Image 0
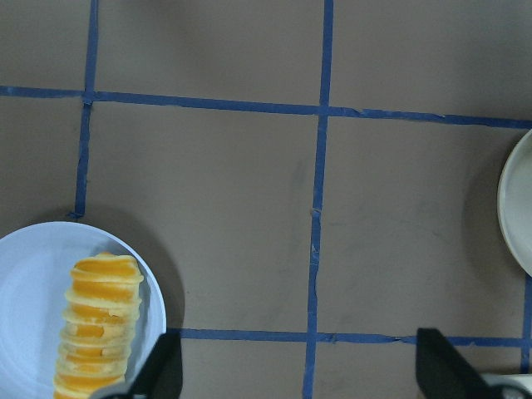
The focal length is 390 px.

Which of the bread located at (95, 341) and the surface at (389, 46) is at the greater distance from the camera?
Farther: the surface at (389, 46)
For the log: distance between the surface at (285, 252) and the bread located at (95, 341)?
approx 0.194 m
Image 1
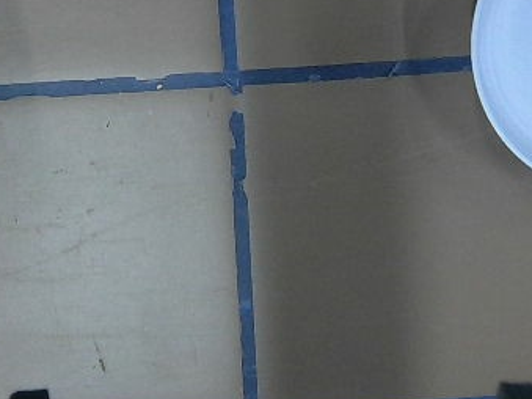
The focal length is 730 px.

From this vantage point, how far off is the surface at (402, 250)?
The depth is 0.517 m.
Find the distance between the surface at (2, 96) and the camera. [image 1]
About 0.469 m from the camera.
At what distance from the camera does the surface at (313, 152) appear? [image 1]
It's roughly 0.493 m from the lens.
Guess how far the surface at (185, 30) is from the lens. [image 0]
Roughly 0.393 m.
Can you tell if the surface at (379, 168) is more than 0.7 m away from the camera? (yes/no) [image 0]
no
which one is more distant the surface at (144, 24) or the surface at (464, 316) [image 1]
The surface at (464, 316) is further.
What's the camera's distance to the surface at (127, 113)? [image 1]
That's 0.478 m.
